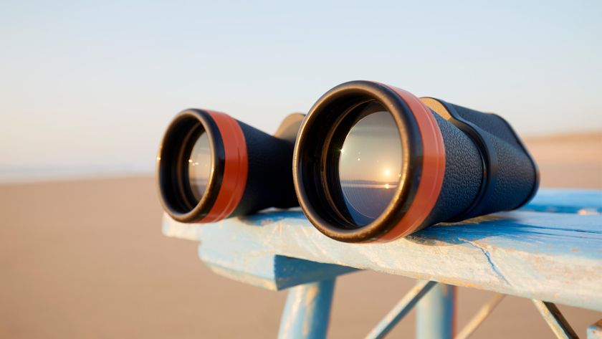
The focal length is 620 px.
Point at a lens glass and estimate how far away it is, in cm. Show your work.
Location: (370, 164)
Edge pixels: (362, 224), (378, 104)
Size in the image = √((378 − 362)² + (224 − 104)²) = 121 px
Physical size ≈ 5.2 cm
Depth = focal length × physical size / size in the image = 620 × 5.2 / 121 = 26.6 cm
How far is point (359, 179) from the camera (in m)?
0.264
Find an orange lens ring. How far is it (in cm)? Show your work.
Location: (428, 170)
Edge pixels: (414, 230), (427, 107)
Size in the image = √((427 − 414)² + (230 − 107)²) = 124 px
Physical size ≈ 4.4 cm
Depth = focal length × physical size / size in the image = 620 × 4.4 / 124 = 22.0 cm
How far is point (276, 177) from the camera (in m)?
0.340
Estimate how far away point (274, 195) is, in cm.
34.2
